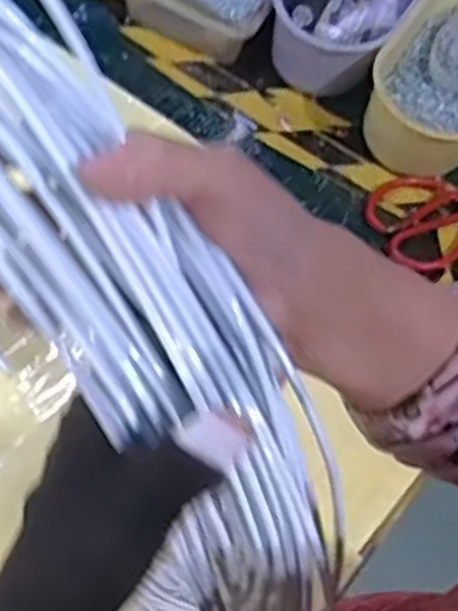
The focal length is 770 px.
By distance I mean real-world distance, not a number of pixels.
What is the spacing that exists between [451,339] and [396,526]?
365 millimetres

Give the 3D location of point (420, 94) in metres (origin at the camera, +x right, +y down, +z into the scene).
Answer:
(0.202, -0.222, 0.905)

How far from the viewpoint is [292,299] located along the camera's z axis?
32.4 cm

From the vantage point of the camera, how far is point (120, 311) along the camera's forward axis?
0.939 ft

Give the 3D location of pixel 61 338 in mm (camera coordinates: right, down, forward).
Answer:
(-61, 12, 274)

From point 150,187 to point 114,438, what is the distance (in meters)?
0.090

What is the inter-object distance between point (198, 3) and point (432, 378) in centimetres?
62.3

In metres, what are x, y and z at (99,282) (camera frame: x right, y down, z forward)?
(-0.049, -0.008, 0.286)

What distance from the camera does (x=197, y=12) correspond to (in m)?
0.855

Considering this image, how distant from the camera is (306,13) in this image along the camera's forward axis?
2.962ft

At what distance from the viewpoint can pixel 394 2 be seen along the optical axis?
928 millimetres

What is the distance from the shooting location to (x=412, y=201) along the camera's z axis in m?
0.864

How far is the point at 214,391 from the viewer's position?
28.9 cm

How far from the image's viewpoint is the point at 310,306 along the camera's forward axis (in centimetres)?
33.0

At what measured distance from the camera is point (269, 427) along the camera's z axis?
306 millimetres

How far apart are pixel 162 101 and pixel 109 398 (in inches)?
26.18

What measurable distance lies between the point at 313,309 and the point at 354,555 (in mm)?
419
